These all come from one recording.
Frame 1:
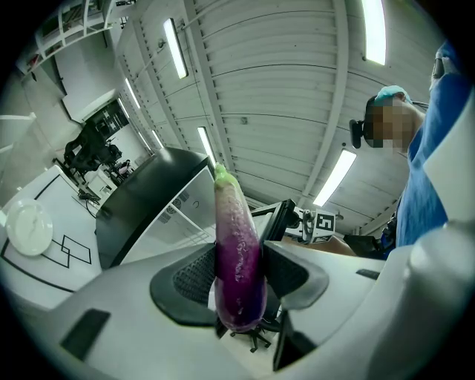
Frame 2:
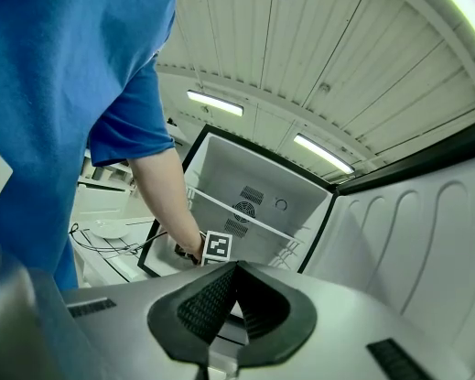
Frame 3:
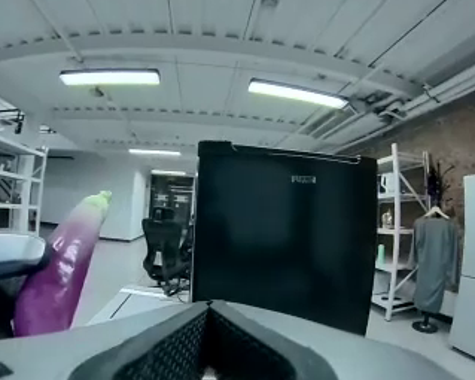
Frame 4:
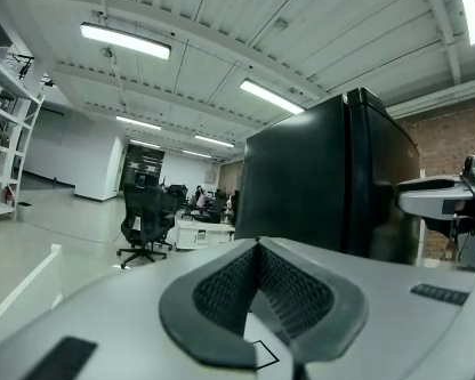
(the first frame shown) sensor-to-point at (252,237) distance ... 0.3 feet
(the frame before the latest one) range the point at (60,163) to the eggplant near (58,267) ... 20.1 feet
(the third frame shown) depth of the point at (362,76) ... 7.6 feet
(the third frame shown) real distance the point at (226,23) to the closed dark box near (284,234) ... 7.3 feet
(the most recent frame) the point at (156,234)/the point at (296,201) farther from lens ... The point at (156,234)
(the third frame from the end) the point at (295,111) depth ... 6.3 feet
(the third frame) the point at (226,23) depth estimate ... 6.2 feet
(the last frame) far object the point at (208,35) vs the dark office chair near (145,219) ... The dark office chair near (145,219)
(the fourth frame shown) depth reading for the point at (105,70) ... 8.0 feet
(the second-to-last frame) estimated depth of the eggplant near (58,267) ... 0.4 feet
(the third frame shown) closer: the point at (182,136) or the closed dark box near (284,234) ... The closed dark box near (284,234)
